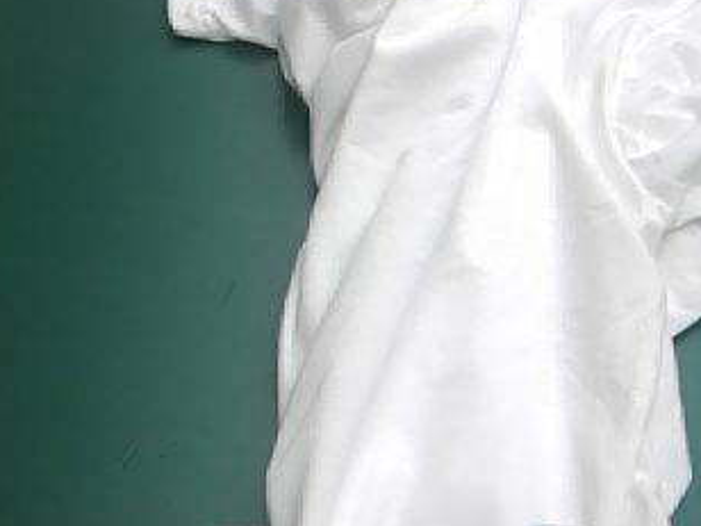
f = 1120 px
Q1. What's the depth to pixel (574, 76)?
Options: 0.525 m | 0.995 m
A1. 0.525 m

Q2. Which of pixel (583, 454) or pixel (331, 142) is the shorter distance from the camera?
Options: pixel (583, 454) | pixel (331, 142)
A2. pixel (583, 454)

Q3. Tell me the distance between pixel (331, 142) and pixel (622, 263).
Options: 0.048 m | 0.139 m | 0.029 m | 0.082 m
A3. 0.139 m

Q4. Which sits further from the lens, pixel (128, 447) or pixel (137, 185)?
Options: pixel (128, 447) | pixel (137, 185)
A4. pixel (137, 185)

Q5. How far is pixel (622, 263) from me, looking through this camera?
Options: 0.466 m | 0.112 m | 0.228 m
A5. 0.466 m

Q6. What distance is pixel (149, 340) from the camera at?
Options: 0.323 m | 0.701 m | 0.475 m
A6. 0.475 m

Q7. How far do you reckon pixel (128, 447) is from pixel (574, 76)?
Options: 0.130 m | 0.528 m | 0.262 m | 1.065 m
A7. 0.262 m

